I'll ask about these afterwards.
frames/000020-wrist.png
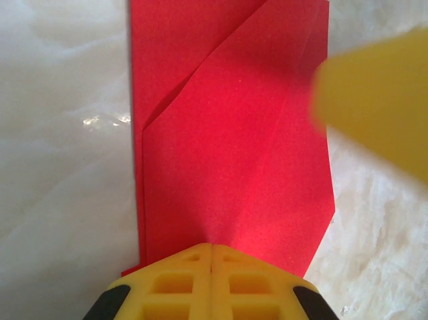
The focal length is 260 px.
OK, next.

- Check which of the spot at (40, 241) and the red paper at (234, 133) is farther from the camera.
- The red paper at (234, 133).
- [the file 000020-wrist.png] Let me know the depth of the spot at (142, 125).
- 7.5 centimeters.
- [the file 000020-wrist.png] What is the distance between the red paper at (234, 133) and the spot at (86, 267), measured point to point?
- 6.2 centimeters.
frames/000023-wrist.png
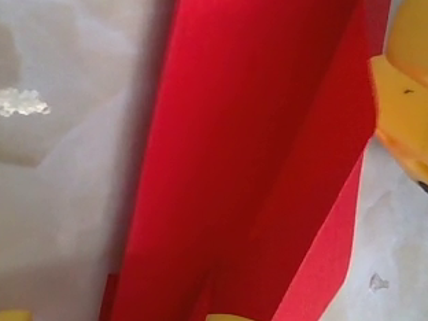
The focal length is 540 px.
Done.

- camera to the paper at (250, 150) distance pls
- 13.5 centimeters.
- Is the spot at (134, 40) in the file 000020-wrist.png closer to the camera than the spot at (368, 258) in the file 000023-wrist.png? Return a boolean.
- True
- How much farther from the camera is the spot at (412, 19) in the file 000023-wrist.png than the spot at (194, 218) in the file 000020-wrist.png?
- 2.2 centimeters.
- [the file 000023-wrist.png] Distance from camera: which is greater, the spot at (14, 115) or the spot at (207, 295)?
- The spot at (207, 295).
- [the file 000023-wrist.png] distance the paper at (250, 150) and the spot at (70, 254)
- 5.4 centimeters.
